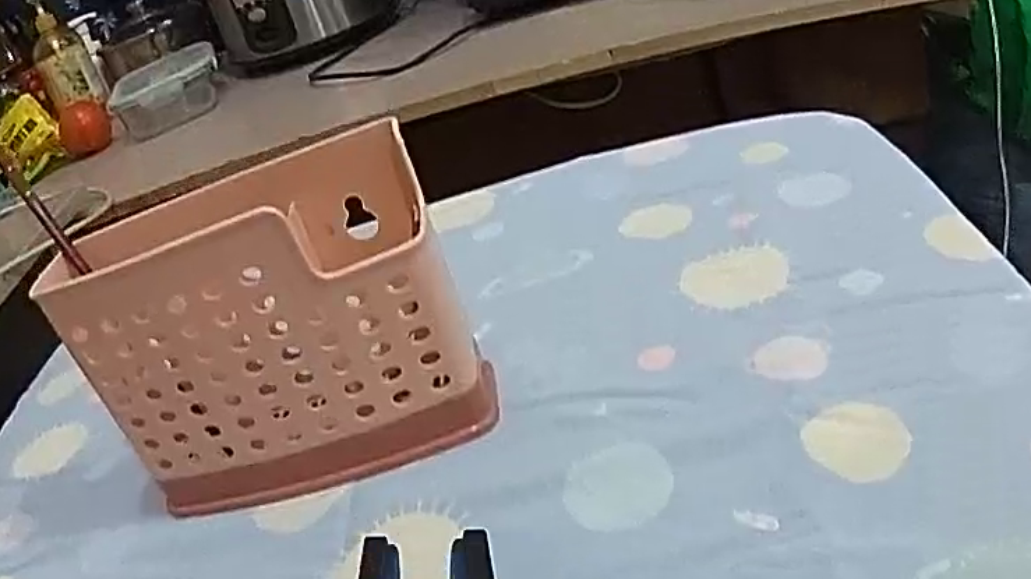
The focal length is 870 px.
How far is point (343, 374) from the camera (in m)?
0.396
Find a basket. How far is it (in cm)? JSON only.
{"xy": [269, 329], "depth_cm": 38.0}
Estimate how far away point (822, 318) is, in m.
0.393
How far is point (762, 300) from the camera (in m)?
0.421
